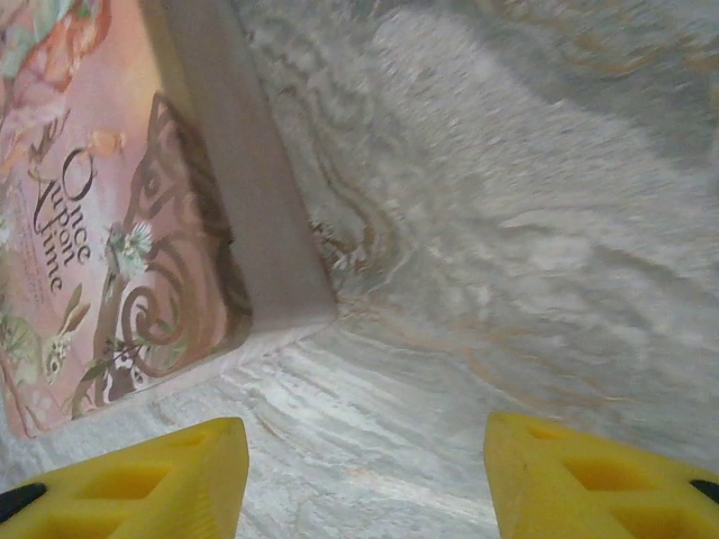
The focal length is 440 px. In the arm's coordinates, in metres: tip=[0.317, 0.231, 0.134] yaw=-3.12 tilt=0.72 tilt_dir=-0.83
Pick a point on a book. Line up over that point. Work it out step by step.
Book: pixel (100, 224)
Spot straight below the gripper: (499, 363)
Gap right in the image ~ -0.157 m
Gap up in the image ~ 0.066 m
Image right, in the arm's axes = (cos(yaw), sin(yaw)) = (cos(-3.12), sin(-3.12)) = (-1.000, -0.022)
Image up, in the arm's axes = (-sin(yaw), cos(yaw)) = (0.022, -1.000)
Move = gap right * image right + gap up * image up = -0.157 * (-1.000, -0.022) + 0.066 * (0.022, -1.000) = (0.158, -0.063) m
Goal = tip + move = (0.317, 0.231) + (0.158, -0.063) = (0.475, 0.168) m
Distance to move = sqrt(0.158**2 + (-0.063)**2) = 0.170 m
Lined up before the move (within 0.02 m)? 0.170 >= 0.02, so no
